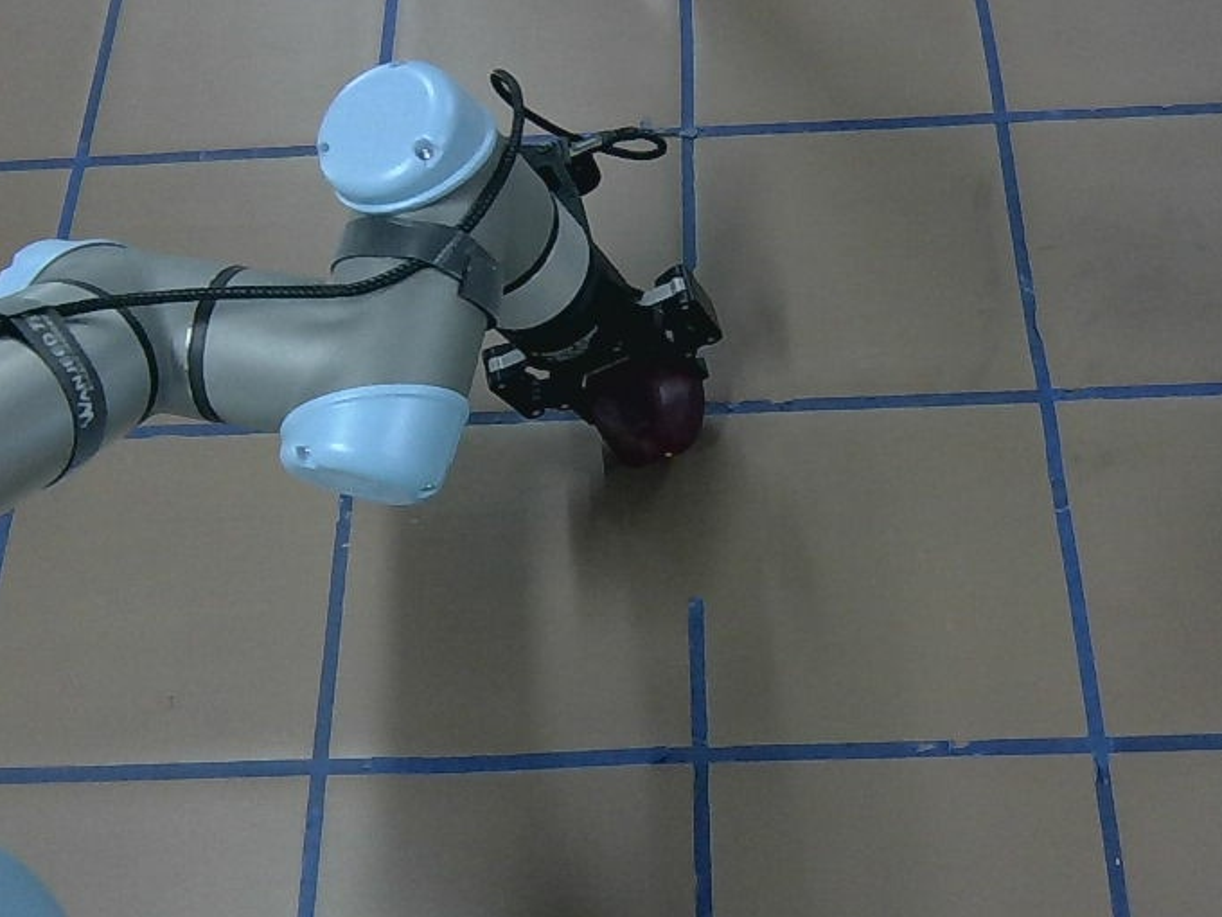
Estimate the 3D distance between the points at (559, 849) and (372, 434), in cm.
34.8
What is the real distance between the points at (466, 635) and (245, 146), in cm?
44.8
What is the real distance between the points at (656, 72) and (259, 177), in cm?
32.5
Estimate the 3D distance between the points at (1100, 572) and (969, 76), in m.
0.41
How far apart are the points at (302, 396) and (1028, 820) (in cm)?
50.0
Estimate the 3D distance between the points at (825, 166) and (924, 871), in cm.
51.1
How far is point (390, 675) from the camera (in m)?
0.82
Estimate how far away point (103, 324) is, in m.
0.53
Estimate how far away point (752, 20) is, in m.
1.03
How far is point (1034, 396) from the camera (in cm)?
87.1
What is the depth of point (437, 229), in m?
0.56
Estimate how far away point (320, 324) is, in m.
0.56
